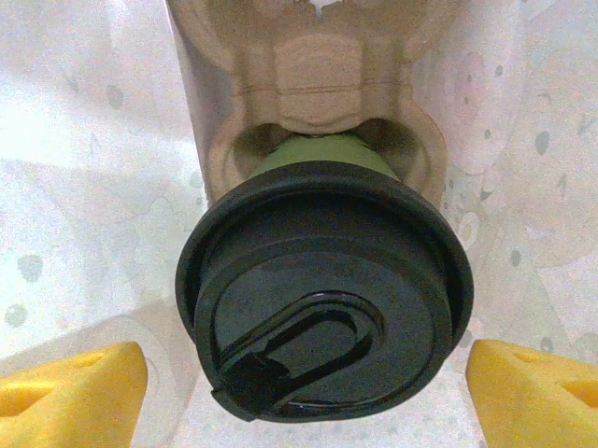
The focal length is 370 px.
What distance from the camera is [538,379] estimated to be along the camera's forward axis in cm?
6.9

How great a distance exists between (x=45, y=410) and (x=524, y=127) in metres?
0.22

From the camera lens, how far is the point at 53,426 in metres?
0.06

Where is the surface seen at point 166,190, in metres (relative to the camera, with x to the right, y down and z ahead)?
(-0.078, -0.019, 0.214)

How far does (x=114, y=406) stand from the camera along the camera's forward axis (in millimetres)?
81

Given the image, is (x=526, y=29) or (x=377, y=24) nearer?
(x=377, y=24)

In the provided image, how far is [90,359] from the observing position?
8.2cm

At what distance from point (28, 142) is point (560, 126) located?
0.852ft

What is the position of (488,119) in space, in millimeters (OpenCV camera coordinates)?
(99, -55, 191)

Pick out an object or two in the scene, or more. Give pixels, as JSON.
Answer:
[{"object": "cardboard carrier", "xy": [318, 76]}, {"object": "takeout coffee", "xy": [322, 299]}]

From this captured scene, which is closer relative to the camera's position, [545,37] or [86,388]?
[86,388]

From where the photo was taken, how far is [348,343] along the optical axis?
0.325 ft

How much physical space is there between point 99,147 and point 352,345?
0.16 meters

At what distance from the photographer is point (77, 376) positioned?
7.3 cm

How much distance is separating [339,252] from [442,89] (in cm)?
13.8

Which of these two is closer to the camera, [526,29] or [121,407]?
[121,407]

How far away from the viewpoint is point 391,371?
104 millimetres

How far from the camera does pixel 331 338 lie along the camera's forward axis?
9.9 centimetres
